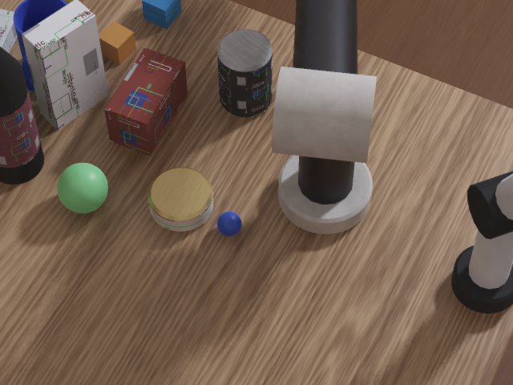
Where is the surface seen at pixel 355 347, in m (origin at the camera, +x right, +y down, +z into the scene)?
(0.123, 0.193, 1.629)

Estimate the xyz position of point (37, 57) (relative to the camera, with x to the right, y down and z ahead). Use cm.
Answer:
(-28.5, -17.5, 169.7)

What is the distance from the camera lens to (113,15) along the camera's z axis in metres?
1.933

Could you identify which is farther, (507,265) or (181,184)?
(181,184)

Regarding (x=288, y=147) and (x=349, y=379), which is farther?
(x=349, y=379)

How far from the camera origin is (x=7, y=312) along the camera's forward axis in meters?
1.659

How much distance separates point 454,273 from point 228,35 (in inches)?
17.37

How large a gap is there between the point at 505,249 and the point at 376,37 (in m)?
1.218

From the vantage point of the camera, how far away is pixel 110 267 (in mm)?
1695

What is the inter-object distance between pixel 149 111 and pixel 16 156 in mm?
185

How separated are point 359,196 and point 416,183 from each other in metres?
0.099

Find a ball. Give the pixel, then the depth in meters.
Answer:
(229, 224), 1.695 meters

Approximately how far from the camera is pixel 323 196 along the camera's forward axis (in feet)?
5.542

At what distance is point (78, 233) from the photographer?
1724 mm

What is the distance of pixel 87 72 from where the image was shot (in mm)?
1778

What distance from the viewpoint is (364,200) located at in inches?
67.23

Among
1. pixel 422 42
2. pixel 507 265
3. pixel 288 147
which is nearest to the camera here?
pixel 288 147

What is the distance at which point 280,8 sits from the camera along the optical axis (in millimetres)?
2754
